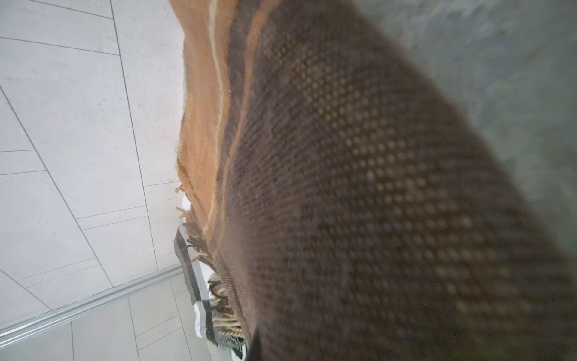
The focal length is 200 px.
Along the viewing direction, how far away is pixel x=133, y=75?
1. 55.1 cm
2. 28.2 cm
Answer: 2.
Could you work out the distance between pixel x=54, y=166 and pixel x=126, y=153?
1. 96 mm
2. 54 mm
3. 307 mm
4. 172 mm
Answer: 1.
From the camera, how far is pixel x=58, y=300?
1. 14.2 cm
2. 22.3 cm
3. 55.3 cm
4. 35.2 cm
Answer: 3.
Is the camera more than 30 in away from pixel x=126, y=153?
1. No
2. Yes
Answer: 1.
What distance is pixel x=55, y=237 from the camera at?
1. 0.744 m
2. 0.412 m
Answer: 2.
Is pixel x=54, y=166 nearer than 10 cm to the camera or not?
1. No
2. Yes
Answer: 1.
